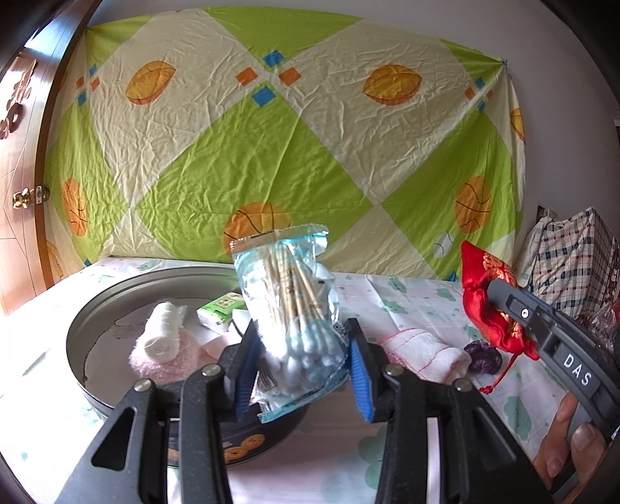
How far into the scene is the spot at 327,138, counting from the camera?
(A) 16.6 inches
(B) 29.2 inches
A
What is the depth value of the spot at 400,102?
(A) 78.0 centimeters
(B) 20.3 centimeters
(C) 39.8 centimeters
C
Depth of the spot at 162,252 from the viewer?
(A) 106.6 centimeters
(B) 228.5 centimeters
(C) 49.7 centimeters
C
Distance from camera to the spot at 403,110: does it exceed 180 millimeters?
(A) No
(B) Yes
B
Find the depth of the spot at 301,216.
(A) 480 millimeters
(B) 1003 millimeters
A
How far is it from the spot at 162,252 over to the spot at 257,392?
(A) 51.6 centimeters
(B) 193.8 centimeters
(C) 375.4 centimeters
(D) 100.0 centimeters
A
